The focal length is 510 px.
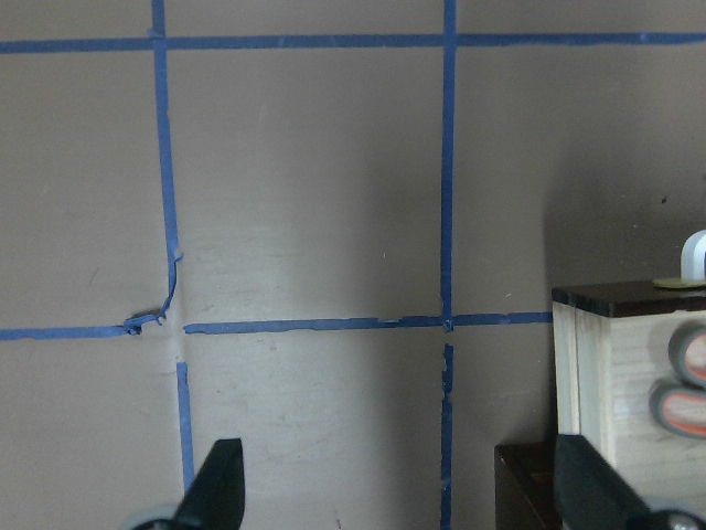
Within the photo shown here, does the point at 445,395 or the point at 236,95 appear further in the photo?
the point at 445,395

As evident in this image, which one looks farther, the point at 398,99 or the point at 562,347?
the point at 398,99

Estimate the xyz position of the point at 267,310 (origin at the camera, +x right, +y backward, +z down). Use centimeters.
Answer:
(-7.9, -45.7, 3.9)

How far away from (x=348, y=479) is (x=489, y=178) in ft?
1.006

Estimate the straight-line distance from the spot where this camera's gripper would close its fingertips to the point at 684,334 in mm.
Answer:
293

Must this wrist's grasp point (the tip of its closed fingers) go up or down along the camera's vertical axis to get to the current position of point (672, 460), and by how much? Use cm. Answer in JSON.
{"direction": "down", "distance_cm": 8.0}

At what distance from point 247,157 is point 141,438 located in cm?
27.3

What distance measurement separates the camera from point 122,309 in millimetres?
452

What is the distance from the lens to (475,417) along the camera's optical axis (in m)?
0.479

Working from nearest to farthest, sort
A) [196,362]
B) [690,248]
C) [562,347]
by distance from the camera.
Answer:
[690,248] < [562,347] < [196,362]

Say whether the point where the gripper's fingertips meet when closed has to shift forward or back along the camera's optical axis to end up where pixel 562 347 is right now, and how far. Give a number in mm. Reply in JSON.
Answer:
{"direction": "forward", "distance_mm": 198}

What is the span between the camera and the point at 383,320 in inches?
18.22

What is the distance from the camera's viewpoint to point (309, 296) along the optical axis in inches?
18.00

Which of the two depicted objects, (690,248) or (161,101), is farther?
(161,101)

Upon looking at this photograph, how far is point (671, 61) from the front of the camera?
1.445 ft

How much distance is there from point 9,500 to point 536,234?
541 millimetres

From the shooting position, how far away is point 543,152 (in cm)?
44.7

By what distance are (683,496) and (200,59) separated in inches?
19.65

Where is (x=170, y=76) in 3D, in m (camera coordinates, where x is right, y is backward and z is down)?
(-0.155, -0.426, -0.159)

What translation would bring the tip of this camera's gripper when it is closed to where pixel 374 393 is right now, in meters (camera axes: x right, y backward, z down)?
(0.005, -0.312, 0.059)

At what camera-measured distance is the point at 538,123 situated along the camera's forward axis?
44.3cm

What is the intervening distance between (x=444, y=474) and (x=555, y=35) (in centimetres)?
40.5

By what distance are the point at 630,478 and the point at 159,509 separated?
0.403 meters

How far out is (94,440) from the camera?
46.6cm

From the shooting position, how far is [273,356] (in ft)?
1.519

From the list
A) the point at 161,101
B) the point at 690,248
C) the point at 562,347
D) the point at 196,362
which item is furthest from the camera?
the point at 196,362

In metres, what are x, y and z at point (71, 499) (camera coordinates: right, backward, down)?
(-0.264, -0.473, 0.216)
